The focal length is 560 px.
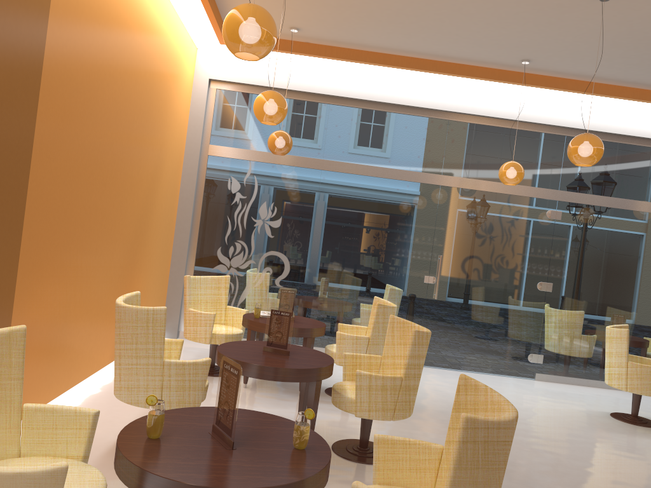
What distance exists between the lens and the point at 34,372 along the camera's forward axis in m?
3.89

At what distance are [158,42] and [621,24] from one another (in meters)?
4.60

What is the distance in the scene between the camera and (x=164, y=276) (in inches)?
287

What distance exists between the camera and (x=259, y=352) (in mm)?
4143

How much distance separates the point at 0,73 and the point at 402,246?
5.52 metres

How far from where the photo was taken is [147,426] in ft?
7.40

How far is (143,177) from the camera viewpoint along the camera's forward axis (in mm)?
5850

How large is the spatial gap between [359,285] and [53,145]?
470 cm

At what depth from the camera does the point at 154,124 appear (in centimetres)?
600

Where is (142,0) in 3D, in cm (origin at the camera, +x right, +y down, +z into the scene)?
(-167, -222, 514)

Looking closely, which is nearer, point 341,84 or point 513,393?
point 513,393

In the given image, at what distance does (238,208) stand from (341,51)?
2.43m

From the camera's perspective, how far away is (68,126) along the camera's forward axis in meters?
3.95

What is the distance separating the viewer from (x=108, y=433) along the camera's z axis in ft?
13.2

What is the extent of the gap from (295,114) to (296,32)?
1200 millimetres

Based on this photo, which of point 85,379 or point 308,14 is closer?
point 85,379

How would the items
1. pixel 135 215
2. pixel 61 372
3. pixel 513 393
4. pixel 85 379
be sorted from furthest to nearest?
pixel 513 393 → pixel 135 215 → pixel 85 379 → pixel 61 372

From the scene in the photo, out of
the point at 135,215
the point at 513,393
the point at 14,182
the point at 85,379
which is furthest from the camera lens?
the point at 513,393

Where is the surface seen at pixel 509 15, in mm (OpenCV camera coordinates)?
(1827, -2269, 5596)

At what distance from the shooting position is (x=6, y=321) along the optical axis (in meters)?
3.43

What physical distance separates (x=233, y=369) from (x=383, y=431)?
9.39 ft

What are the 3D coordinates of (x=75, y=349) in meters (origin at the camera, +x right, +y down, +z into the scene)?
(-2.03, 0.85, 4.58)
